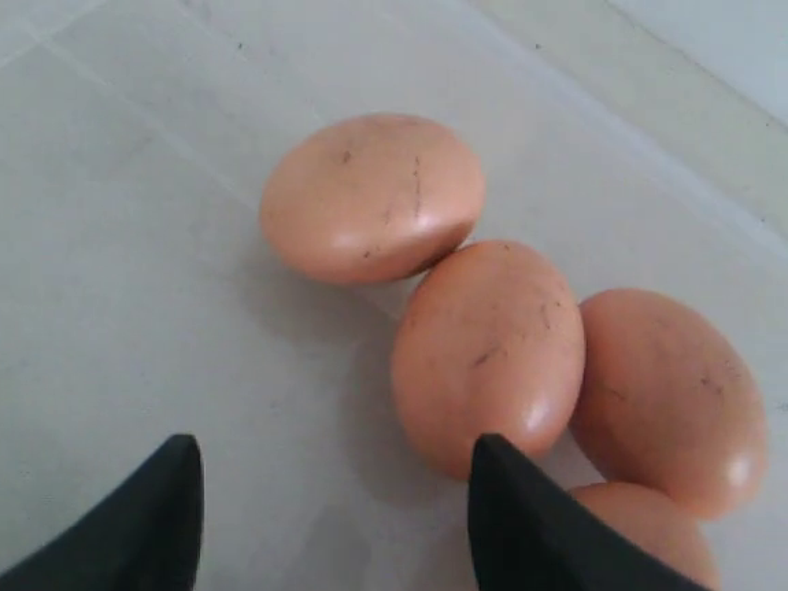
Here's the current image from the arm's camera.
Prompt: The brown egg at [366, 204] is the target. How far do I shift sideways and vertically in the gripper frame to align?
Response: 0.01 m right, then 0.04 m up

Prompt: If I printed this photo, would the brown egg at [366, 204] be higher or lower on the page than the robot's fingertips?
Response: Higher

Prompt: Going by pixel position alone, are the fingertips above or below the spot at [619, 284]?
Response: Below

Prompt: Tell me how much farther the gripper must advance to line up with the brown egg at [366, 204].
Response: Around 0.05 m

